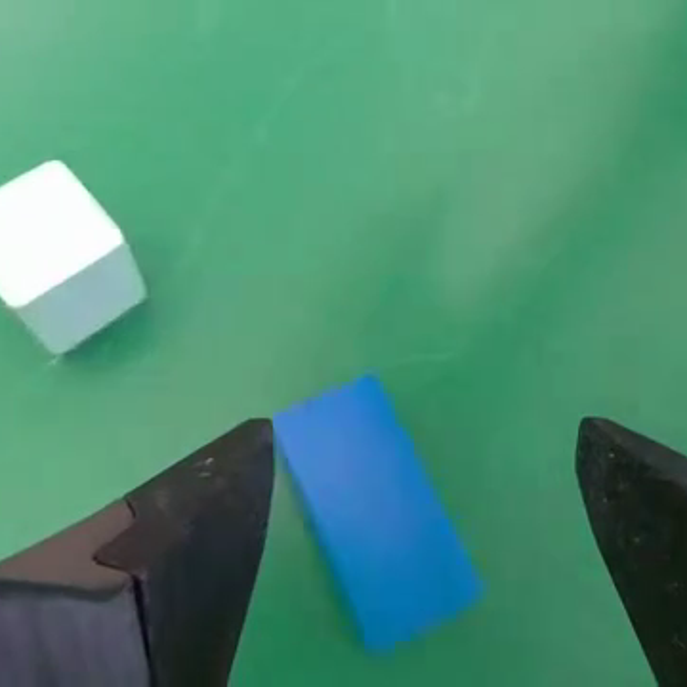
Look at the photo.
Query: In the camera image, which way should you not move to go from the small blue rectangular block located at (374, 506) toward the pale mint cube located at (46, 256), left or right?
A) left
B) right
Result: B) right
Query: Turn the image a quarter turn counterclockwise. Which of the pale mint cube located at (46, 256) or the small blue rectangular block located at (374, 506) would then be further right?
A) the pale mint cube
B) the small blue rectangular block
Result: B) the small blue rectangular block
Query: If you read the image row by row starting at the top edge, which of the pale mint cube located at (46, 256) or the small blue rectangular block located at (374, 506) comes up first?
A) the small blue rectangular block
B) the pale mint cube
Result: B) the pale mint cube
